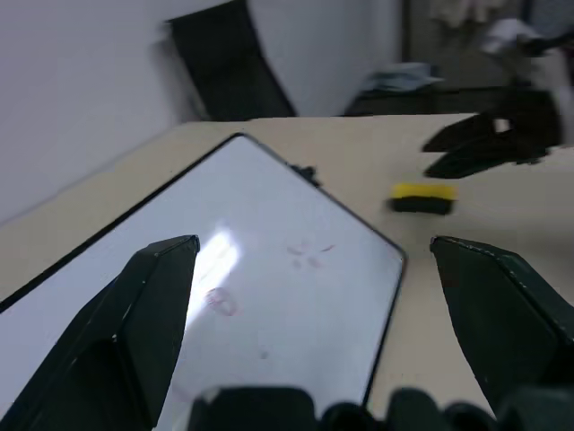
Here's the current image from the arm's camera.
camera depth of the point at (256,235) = 10.5in
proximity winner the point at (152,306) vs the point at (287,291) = the point at (152,306)
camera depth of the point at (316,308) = 9.9in
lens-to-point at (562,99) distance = 10.4in
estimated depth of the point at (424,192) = 16.1in
